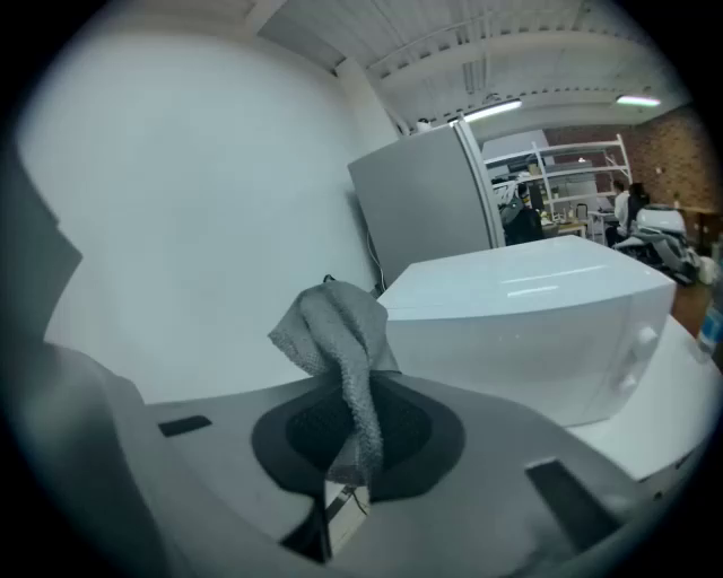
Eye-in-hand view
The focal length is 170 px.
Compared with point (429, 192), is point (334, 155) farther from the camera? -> Yes
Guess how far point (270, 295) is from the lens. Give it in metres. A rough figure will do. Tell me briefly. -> 0.49 m, roughly.
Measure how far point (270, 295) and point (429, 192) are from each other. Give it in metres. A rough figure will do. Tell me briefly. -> roughly 0.72 m
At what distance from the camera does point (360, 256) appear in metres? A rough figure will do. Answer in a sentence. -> The depth is 0.86 m.
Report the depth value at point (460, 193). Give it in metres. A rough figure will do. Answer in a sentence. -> It's roughly 0.59 m from the lens.
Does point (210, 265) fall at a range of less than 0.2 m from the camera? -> No
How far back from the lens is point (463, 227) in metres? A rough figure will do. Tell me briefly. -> Depth: 0.63 m.
